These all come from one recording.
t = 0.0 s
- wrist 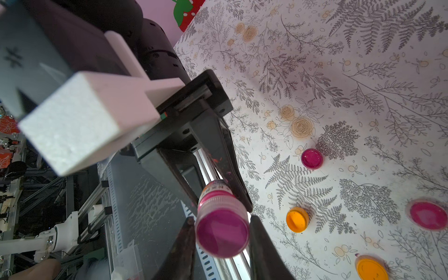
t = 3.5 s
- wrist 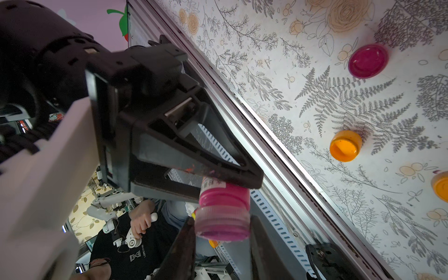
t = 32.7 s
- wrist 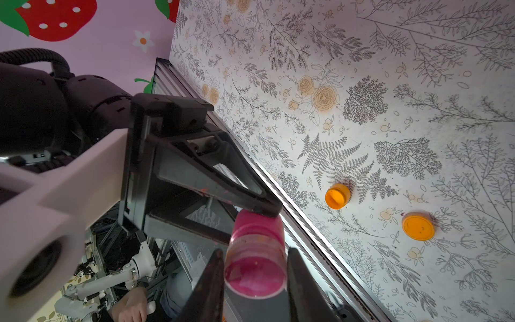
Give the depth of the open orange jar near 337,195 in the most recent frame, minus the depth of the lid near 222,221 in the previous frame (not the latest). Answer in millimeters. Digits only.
201
